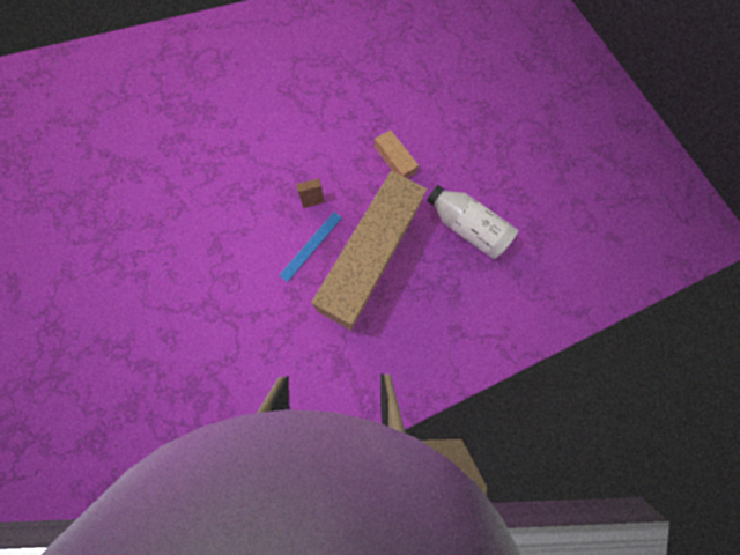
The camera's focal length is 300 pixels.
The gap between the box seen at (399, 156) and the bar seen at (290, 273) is 11.8 centimeters.
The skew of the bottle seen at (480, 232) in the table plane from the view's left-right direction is 37 degrees.
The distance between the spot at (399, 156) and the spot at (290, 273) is 25.5 centimeters.
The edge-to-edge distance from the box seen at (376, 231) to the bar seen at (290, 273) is 4.3 centimeters.
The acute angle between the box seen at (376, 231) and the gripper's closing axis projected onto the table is 60 degrees.
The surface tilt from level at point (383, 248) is 0 degrees.
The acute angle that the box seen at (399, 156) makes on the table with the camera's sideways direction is 56 degrees.
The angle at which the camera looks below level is 75 degrees.
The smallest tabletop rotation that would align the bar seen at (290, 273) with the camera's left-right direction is 54 degrees.
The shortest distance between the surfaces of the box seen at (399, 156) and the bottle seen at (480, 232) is 4.8 centimeters.
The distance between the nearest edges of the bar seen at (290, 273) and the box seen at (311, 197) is 2.3 centimeters.
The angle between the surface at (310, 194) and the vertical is 1 degree.
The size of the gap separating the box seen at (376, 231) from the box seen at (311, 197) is 8.1 centimeters.
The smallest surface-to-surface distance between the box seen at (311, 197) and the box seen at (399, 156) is 12.3 centimeters.
